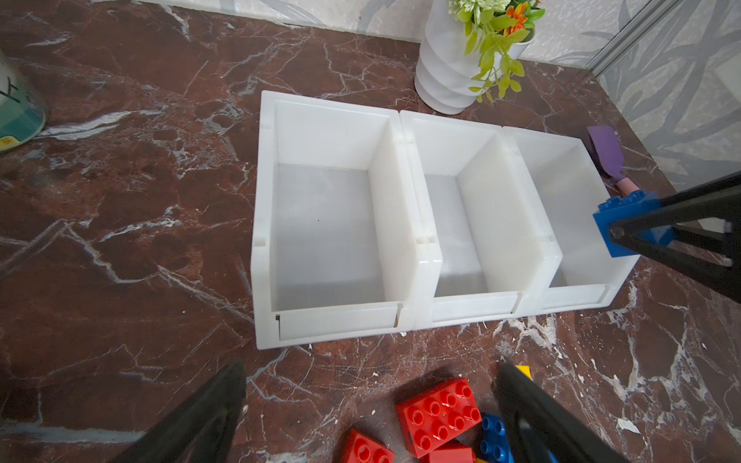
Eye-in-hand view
claw alignment to the containers at 328,103:
Left: 3.2 cm, then up: 7.8 cm
L/R offset from the gripper to the blue brick at 608,221:
Right: 20.7 cm
the containers at 328,103 approach-axis distance ahead of gripper:
18.6 cm
the blue brick at 608,221 forward offset from the jaw tips along the gripper's axis:
13.8 cm
